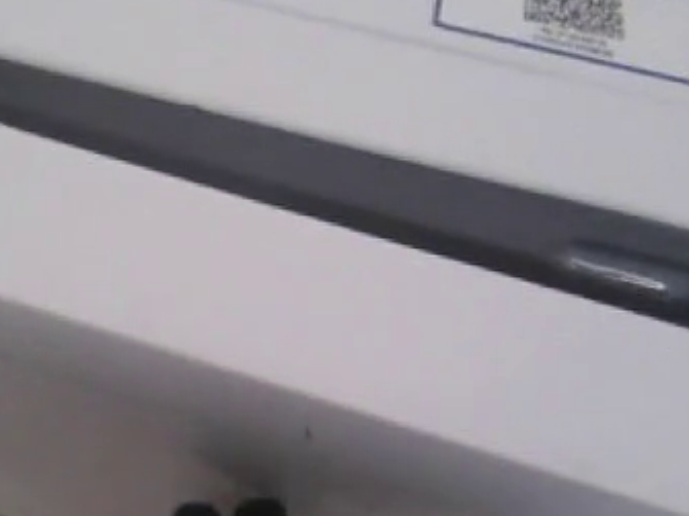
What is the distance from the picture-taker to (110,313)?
0.106 metres

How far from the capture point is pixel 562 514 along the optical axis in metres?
0.107

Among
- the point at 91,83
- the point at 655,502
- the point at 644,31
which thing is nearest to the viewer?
the point at 655,502

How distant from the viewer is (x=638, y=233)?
145mm

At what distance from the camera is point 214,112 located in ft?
0.469

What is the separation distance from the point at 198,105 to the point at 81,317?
0.156ft

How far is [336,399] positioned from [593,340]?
0.030 m

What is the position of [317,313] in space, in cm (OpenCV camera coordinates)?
(-0.3, 0.6, 11.0)

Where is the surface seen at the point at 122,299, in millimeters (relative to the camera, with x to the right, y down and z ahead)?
(-24, 4, 107)

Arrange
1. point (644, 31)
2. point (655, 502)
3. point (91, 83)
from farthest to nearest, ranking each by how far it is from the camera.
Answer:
1. point (644, 31)
2. point (91, 83)
3. point (655, 502)

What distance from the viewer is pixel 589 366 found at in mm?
112

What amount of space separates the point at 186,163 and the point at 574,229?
0.057m

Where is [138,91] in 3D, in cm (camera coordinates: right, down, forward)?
(-2.9, -2.4, 14.3)

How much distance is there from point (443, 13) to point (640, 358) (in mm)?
76

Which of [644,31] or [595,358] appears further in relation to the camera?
[644,31]

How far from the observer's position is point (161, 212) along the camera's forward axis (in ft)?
0.378

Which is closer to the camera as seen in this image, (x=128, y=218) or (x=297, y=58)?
(x=128, y=218)

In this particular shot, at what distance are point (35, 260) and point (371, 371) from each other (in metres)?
0.038

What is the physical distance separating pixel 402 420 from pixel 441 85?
0.067m

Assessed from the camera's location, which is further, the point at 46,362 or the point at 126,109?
the point at 126,109

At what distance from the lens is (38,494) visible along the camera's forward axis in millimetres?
132

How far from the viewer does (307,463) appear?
11.2 cm

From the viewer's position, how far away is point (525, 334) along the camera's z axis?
0.113 meters
